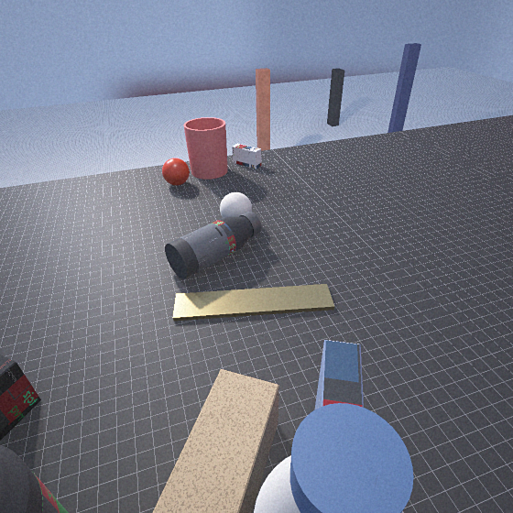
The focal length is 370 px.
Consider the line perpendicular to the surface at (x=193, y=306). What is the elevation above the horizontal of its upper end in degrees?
90 deg
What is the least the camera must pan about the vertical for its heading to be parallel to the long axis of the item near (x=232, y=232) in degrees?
48 deg
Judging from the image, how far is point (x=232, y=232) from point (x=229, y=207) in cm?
6.2 centimeters
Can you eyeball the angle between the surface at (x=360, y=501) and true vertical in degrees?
90 deg
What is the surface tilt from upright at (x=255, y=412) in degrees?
90 deg
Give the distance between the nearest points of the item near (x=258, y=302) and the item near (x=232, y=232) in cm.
2.0 centimeters
